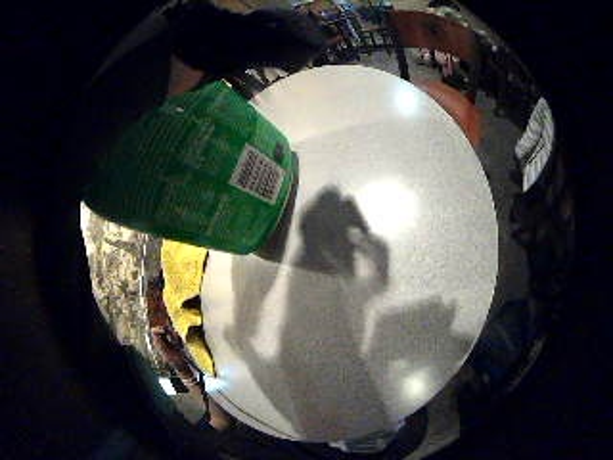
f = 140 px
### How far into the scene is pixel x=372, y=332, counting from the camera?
6.2 cm.

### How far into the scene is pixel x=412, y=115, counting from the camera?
8.1 cm.

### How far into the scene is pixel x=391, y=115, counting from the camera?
9.0 cm.

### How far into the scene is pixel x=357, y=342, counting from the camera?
6.4 cm.

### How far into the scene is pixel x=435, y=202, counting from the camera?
6.3 cm.

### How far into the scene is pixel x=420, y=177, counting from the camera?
7.0 cm.

